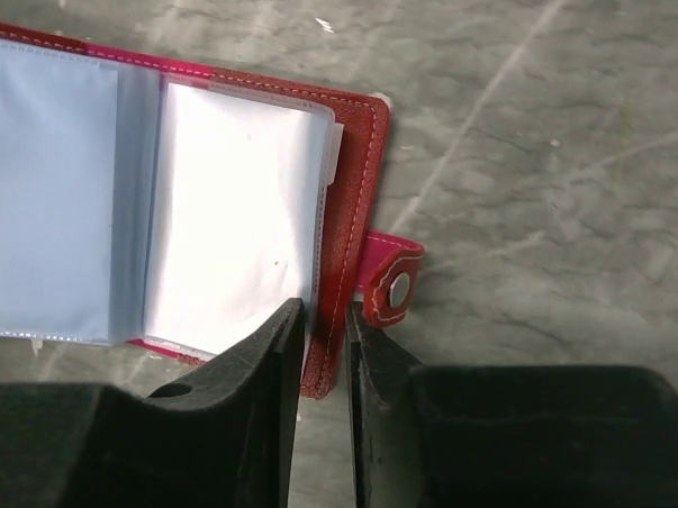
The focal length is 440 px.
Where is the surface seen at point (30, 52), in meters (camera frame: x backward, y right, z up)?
(-0.129, -0.090, 0.059)

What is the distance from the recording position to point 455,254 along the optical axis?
14.5cm

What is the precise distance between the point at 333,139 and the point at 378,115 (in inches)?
0.64

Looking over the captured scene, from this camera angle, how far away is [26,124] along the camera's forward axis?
0.133 metres

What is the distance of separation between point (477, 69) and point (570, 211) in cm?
5.3

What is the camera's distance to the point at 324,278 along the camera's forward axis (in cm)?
15.0

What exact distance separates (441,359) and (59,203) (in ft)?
0.443

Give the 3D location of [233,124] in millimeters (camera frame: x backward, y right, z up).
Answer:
(-139, -33, 41)

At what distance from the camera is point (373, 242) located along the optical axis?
0.479 feet

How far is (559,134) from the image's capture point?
0.134 m

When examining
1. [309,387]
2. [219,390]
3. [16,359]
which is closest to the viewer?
[219,390]

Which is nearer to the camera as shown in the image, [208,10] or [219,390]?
[219,390]

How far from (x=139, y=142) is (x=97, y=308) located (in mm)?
58

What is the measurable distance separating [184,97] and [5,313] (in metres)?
0.094

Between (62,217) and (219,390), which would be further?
(62,217)

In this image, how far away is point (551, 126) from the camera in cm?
13.4

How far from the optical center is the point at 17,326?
0.488ft

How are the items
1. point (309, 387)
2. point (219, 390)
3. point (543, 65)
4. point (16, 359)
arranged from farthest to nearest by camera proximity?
1. point (16, 359)
2. point (309, 387)
3. point (543, 65)
4. point (219, 390)

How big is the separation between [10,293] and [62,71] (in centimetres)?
7.4

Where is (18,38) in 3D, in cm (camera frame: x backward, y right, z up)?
(-15.6, -11.4, 7.6)

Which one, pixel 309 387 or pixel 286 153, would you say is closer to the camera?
pixel 286 153

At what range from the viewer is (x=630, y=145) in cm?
13.1

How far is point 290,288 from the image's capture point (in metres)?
0.149
